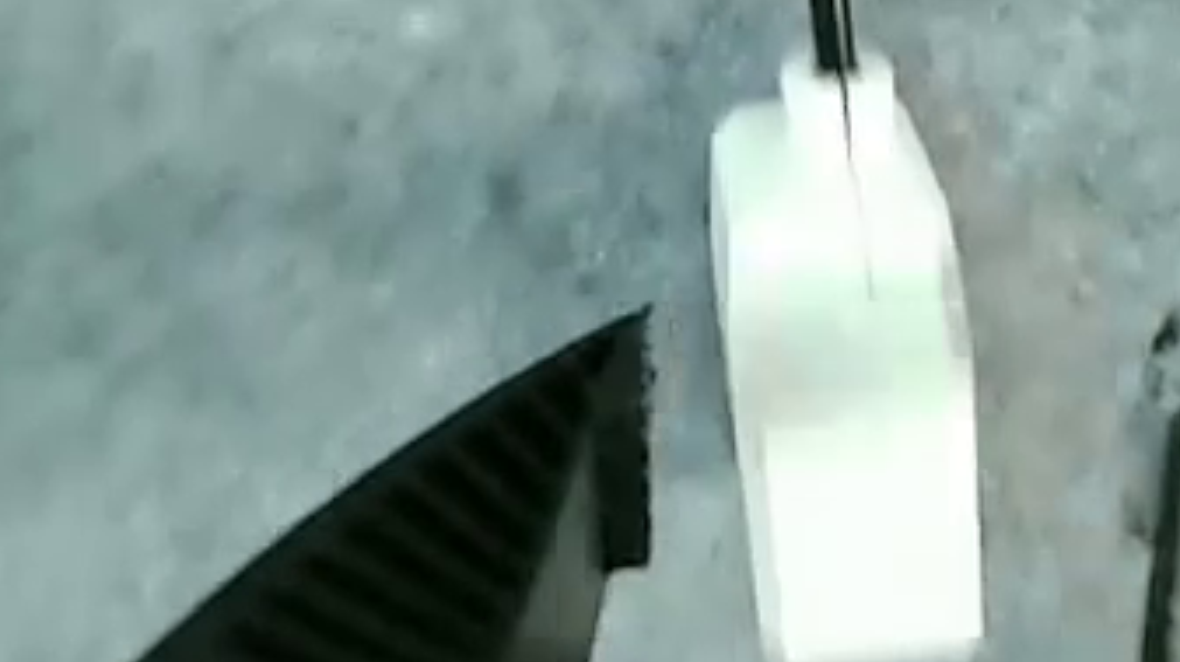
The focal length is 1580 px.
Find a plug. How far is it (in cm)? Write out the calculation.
Pixel: (831, 218)
Opposite edges: (731, 382), (970, 351)
Apparent size = sqrt((970 - 731)^2 + (382 - 351)^2) = 241 px
Actual size: about 2.0 cm
Distance from the camera = focal length * actual size / apparent size = 1580 * 2.0 / 241 = 13.1 cm
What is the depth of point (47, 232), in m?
0.149
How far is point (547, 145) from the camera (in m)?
0.149
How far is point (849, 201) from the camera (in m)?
0.132
